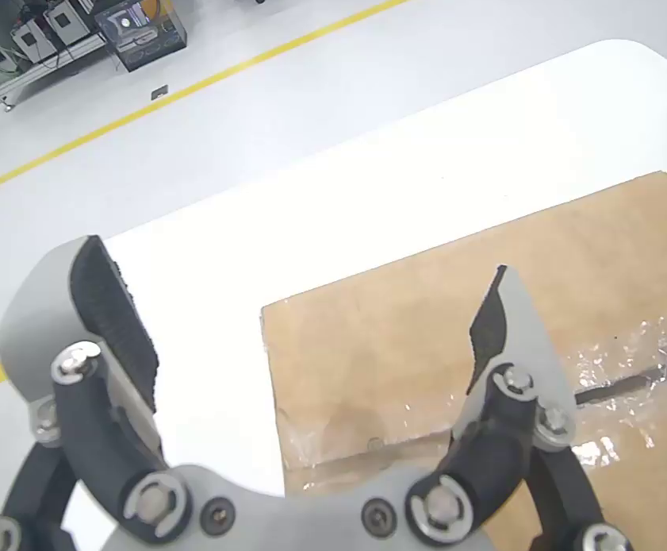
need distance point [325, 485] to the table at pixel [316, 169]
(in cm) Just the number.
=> 47
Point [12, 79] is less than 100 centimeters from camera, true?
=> Nope.
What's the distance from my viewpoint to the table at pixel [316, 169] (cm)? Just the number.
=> 60
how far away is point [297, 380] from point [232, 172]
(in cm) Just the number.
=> 148
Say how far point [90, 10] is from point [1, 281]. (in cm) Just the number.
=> 197
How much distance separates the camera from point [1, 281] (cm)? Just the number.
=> 159
